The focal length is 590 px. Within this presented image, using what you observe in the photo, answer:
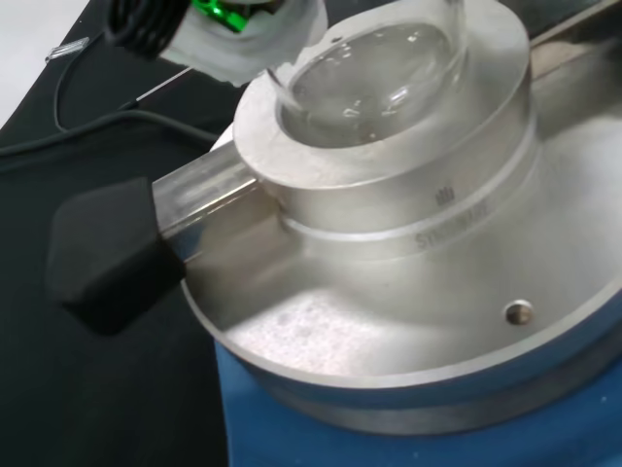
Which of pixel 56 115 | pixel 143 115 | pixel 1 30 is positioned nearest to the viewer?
pixel 143 115

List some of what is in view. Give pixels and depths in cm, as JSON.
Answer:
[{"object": "metal block", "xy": [389, 165], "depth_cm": 13.2}]

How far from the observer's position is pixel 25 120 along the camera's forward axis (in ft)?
1.656

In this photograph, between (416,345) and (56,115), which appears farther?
(56,115)

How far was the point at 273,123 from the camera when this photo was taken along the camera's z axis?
0.513 feet

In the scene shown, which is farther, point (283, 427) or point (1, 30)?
point (1, 30)

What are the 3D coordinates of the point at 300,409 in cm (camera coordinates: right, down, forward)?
(-0.3, 4.6, 15.6)

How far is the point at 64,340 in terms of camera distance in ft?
0.987

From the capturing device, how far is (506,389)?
13.3cm

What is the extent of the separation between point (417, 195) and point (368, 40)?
2.26 inches

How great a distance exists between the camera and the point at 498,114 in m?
0.131

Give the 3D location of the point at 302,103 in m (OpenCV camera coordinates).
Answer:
(-0.003, -0.036, 0.164)

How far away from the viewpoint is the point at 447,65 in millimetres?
149

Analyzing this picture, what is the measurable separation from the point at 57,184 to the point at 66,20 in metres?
0.311

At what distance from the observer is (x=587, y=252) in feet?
0.426

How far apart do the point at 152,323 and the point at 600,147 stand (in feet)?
0.695

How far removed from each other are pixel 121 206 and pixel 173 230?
0.062 ft

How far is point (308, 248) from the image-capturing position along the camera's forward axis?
0.156 m
